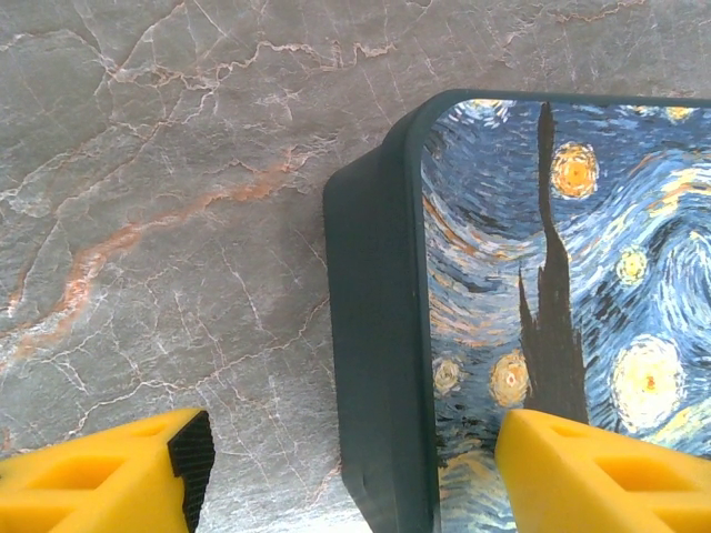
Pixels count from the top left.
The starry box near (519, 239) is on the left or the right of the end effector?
I'd say right.
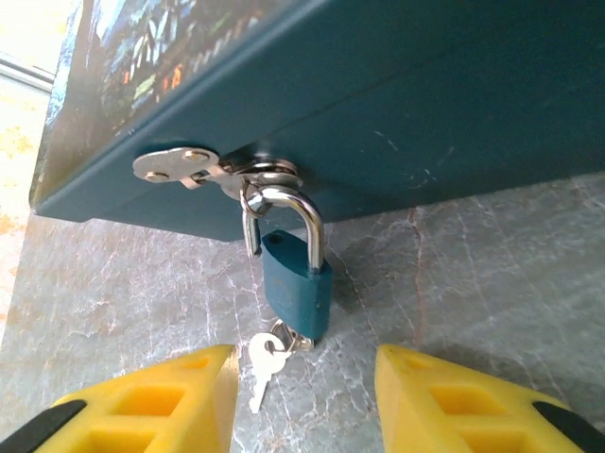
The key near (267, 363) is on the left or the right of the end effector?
I'd say left.
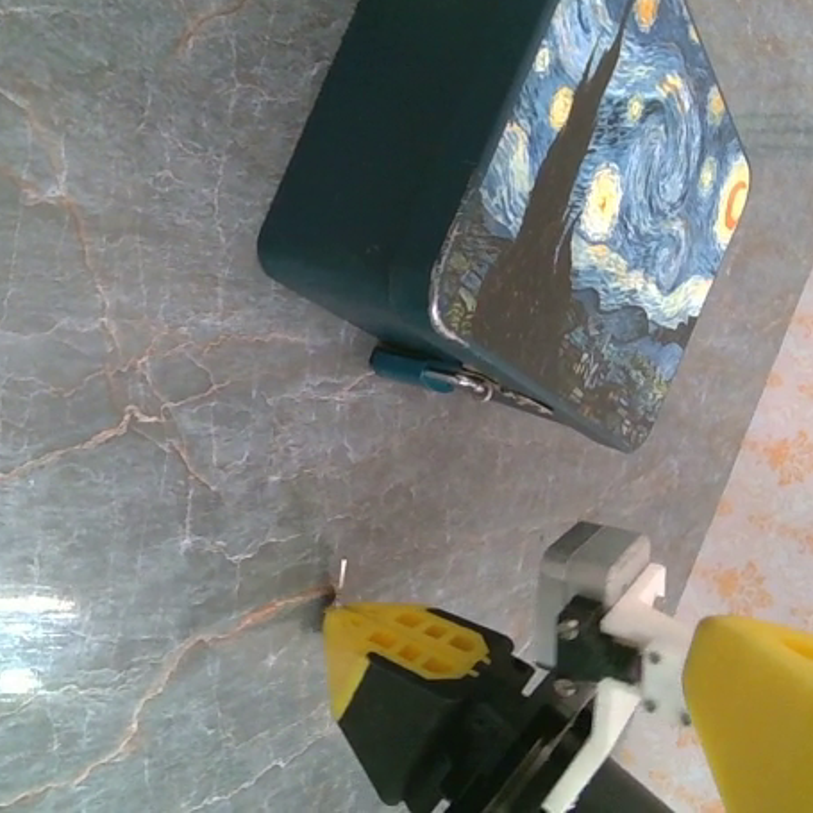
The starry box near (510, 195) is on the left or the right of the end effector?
I'd say right.
